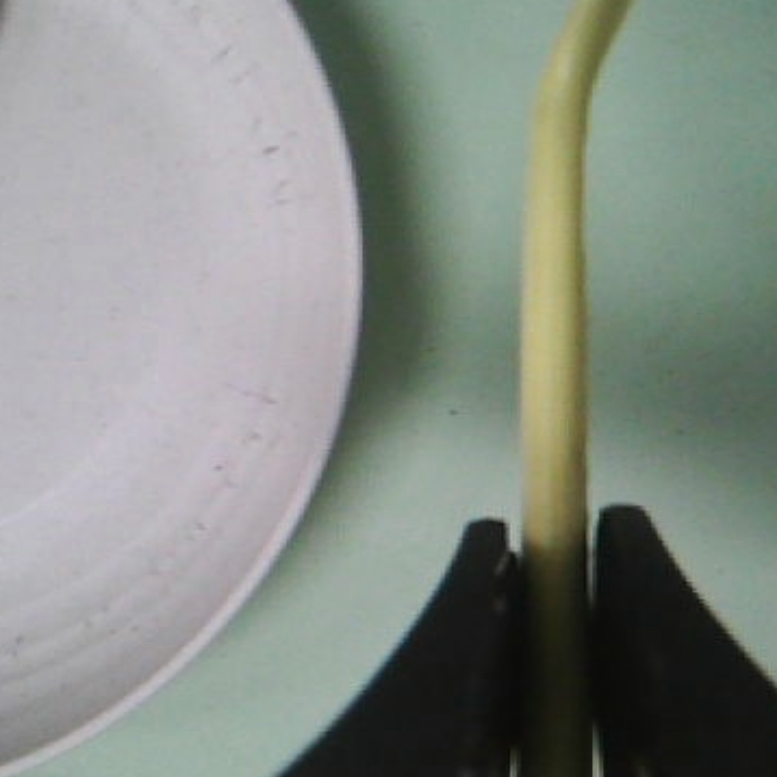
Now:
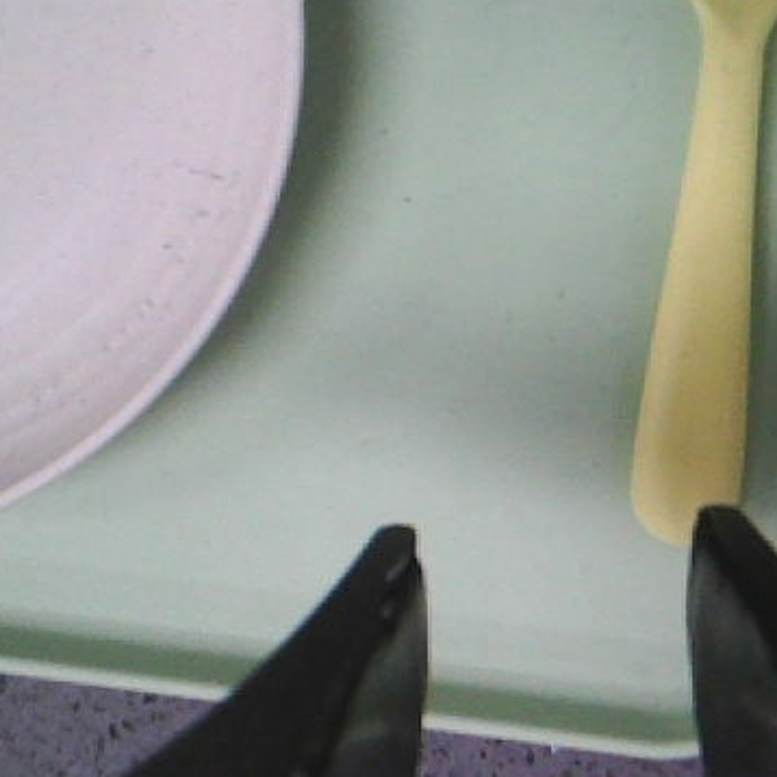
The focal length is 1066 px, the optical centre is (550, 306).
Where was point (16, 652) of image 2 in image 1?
out of view
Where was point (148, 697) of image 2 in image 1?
out of view
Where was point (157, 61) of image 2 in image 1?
[213, 286]
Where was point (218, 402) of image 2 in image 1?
[264, 619]
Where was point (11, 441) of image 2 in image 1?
[62, 669]
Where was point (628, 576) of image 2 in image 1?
out of view
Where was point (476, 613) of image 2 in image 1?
out of view
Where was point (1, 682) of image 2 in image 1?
out of view
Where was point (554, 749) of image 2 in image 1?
out of view
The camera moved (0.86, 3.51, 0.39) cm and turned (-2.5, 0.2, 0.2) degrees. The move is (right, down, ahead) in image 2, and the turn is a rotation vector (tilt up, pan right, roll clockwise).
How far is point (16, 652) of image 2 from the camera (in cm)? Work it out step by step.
Match in image 1: out of view, so can't triangulate
Depth by eye ~ 21.6 cm
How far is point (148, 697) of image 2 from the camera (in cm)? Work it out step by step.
Match in image 1: out of view, so can't triangulate
Depth by eye ~ 22.1 cm
